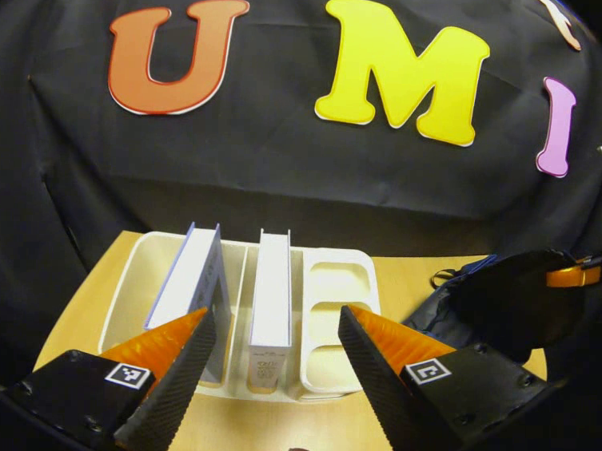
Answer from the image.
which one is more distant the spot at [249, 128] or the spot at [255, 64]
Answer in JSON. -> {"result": "spot at [249, 128]"}
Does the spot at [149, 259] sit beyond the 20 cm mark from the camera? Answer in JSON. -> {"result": true}
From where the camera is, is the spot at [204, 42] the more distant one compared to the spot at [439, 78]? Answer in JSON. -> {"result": false}
